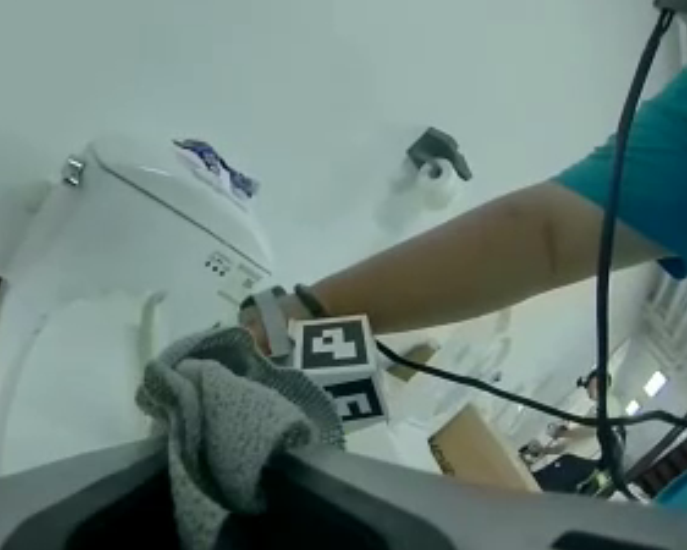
camera-to-surface at 174,257 distance (cm) = 53.4
the surface at 262,184 camera range (cm) = 86.0
proximity winner the surface at 248,118 vs the surface at 470,409 = surface at 248,118
the surface at 111,191 distance from lens (cm) = 40.6
the surface at 397,394 z distance from camera (cm) = 125.6
the surface at 353,360 camera distance (cm) = 29.1
